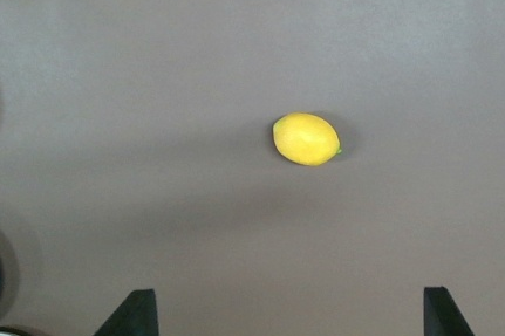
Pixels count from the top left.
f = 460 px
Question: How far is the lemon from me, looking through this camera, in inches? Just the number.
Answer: 21.8

